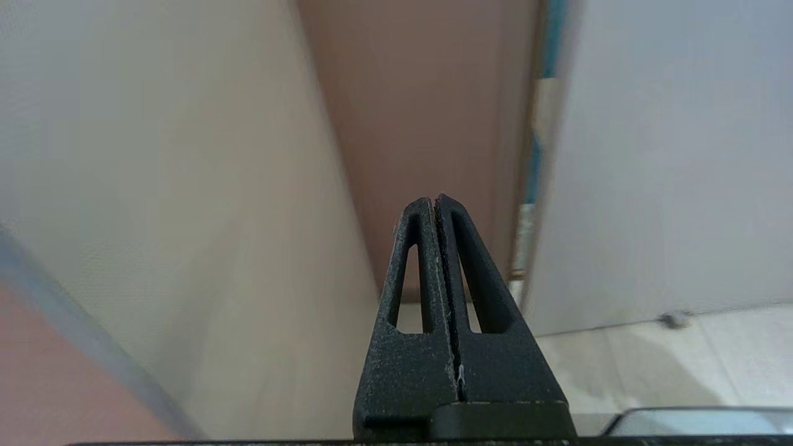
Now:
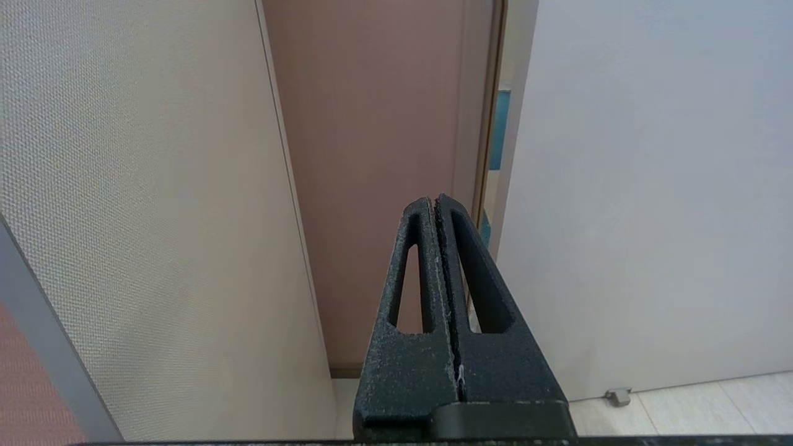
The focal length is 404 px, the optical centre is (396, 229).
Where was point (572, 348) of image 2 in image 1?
[629, 273]
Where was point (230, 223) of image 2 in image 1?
[255, 174]
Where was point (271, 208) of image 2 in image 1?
[300, 146]
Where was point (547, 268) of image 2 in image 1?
[608, 193]
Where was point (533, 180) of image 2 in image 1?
[597, 95]
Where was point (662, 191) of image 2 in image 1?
[765, 98]
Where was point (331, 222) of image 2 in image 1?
[368, 150]
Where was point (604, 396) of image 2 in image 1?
[660, 319]
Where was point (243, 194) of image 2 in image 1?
[267, 137]
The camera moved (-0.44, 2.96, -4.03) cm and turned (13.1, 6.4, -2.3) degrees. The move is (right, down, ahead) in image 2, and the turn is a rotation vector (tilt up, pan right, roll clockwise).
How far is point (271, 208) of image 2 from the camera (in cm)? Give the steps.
Match in image 1: (300, 146)
Lens distortion: small
With the camera's turn undone = (300, 146) rotated by (-13.1, -6.4, 2.3) degrees = (255, 234)
Disparity in y = 234 - 208 = 26 px
Pixels from centre = 234 - 229 = 5 px
Depth = (focal length * move down - pixels from centre * move ahead) / disparity = (404 * 2.96 - 5 * (-4.03)) / 26 = (1195.84 - (-20.15)) / 26 = 1215.99 / 26 = 46.8 cm
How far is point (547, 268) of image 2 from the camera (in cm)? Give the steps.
Match in image 1: (608, 193)
Lens distortion: small
With the camera's turn undone = (608, 193) rotated by (-13.1, -6.4, 2.3) degrees = (554, 293)
Disparity in y = 293 - 268 = 25 px
Pixels from centre = 293 - 229 = 64 px
Depth = (focal length * move down - pixels from centre * move ahead) / disparity = (404 * 2.96 - 64 * (-4.03)) / 25 = (1195.84 - (-257.92)) / 25 = 1453.76 / 25 = 58.2 cm
